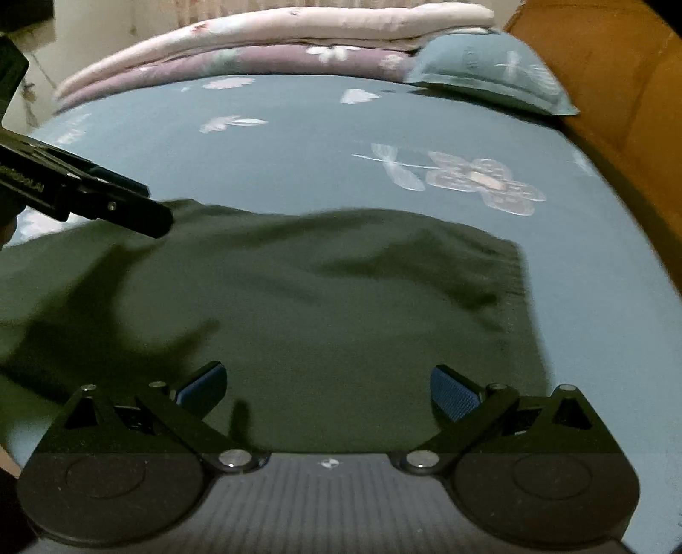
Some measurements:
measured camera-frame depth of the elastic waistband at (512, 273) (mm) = 192
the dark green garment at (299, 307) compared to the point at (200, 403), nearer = point at (200, 403)
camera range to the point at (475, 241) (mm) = 211
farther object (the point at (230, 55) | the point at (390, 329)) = point at (230, 55)
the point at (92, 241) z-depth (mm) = 242
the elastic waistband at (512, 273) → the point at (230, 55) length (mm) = 1018
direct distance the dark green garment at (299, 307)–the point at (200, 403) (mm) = 106
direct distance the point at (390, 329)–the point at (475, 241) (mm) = 92
